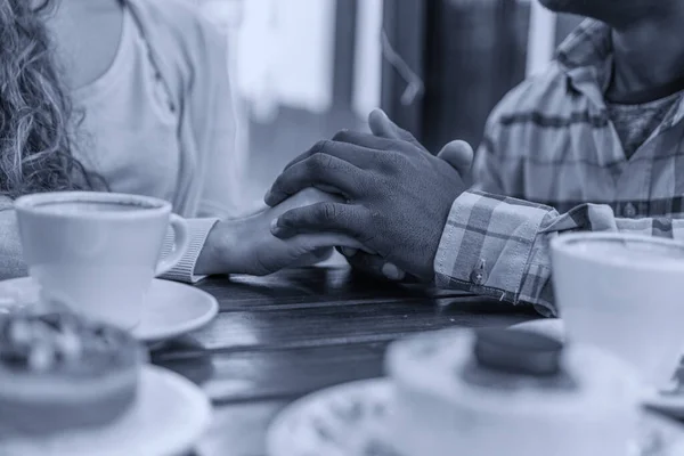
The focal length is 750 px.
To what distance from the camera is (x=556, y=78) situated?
1.59 metres

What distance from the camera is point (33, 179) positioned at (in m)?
1.07

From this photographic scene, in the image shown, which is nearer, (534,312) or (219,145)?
(534,312)

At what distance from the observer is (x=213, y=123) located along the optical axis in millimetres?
1520

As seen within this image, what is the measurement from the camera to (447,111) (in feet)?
9.64

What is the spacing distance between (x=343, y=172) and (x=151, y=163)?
0.54 meters

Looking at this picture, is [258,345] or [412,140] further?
[412,140]

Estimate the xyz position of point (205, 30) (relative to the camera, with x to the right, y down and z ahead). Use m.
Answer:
(-0.28, -0.41, 1.54)

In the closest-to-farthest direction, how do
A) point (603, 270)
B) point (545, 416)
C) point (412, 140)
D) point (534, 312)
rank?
point (545, 416), point (603, 270), point (534, 312), point (412, 140)

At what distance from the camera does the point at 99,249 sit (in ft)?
1.90

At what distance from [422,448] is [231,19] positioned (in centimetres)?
412

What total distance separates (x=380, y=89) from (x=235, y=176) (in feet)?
5.15

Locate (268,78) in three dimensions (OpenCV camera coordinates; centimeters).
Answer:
(-43, -88, 439)

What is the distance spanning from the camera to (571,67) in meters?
1.53

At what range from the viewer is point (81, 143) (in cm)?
126

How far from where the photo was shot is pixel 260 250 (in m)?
0.96

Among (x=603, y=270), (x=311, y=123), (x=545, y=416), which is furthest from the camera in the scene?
(x=311, y=123)

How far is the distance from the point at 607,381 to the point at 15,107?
0.95 meters

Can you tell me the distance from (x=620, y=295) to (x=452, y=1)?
8.22ft

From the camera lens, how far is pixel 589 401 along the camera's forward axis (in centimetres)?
37

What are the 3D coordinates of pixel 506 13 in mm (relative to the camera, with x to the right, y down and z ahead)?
(592, -773, 2693)

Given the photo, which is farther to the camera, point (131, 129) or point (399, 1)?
point (399, 1)

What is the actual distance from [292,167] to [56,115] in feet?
1.32
